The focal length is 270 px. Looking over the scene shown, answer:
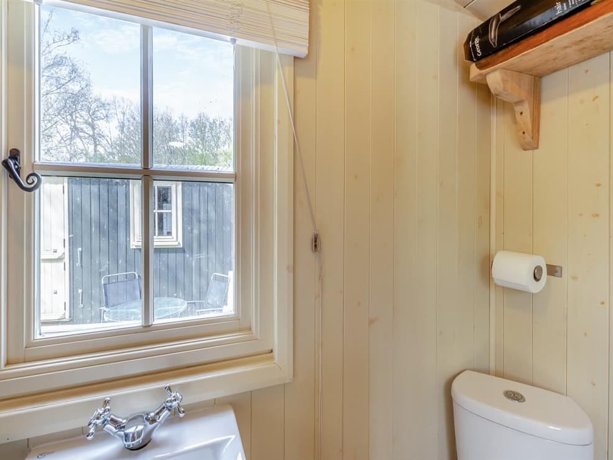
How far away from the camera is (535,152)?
929 mm

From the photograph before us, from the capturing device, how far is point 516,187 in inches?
38.6

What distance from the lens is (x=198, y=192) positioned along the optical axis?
2.48 feet

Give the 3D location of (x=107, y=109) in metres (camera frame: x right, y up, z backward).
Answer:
(-0.49, 0.30, -0.68)

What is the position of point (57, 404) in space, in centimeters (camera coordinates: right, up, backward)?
(-52, -36, -57)

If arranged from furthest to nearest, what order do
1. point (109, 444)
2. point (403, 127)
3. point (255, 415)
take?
1. point (403, 127)
2. point (255, 415)
3. point (109, 444)

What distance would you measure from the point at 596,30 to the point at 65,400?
4.79 feet

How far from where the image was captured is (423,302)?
936 millimetres

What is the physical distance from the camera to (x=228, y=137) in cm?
78

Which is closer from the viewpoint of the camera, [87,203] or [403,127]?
[87,203]

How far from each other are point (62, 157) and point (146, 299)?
1.27 ft

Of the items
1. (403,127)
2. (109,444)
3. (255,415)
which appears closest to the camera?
(109,444)

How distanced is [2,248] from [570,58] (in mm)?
1503

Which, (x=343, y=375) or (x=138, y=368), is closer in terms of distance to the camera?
(x=138, y=368)

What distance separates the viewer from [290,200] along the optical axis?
2.49 feet

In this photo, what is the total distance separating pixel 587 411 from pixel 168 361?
1192 millimetres

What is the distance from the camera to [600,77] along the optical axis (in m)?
0.77

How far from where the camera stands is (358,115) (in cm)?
84

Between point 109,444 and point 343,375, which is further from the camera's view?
point 343,375

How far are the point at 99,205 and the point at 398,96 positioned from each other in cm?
92

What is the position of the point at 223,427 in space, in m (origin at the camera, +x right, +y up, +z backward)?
(-0.19, -0.46, -0.63)

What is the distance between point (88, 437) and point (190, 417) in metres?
0.20

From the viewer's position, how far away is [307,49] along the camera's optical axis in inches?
29.3
